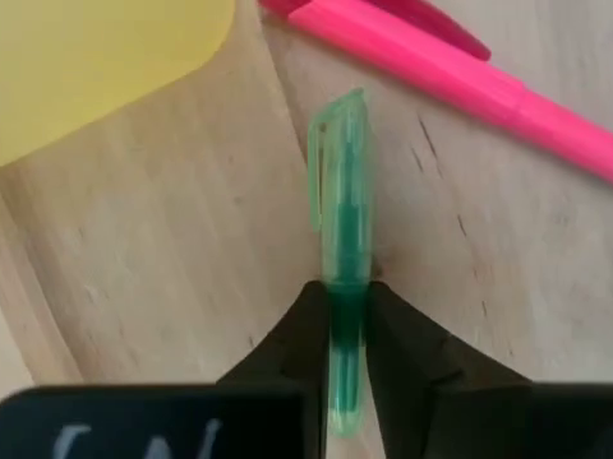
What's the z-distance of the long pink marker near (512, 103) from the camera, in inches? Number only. 3.6
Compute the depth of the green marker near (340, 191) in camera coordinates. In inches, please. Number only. 3.8
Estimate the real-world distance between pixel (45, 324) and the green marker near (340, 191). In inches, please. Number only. 3.4
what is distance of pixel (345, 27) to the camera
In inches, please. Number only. 3.6
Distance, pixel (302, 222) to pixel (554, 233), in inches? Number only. 2.5
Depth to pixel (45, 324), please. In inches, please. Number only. 4.4
